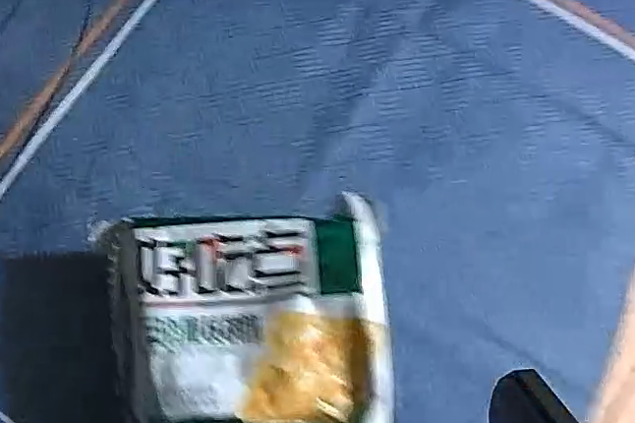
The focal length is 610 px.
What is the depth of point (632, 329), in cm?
15.6
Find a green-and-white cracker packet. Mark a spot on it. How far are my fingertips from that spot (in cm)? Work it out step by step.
Where the fingertips would meet: at (235, 361), depth ~ 13.1 cm
Green-and-white cracker packet: at (258, 324), depth ~ 13.7 cm
Forward = object depth - fingertip depth = 13.7 - 13.1 = 0.6 cm
Right of the fingertips ~ 0.5 cm
Down from the fingertips ~ -0.7 cm
Straight-line distance = sqrt(forward**2 + right**2 + down**2) = sqrt(0.6**2 + 0.5**2 + (-0.7)**2) = 1.0 cm
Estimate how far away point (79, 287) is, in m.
0.168
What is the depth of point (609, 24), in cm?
20.1
